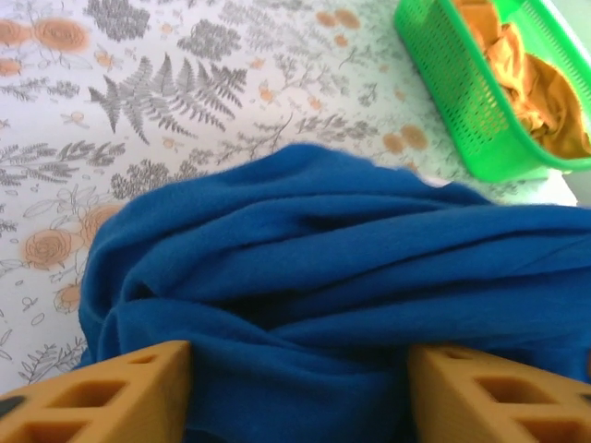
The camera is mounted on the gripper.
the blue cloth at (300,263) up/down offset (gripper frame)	up by 26 millimeters
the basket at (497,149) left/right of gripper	right
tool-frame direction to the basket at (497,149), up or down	down
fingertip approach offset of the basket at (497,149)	342 millimeters
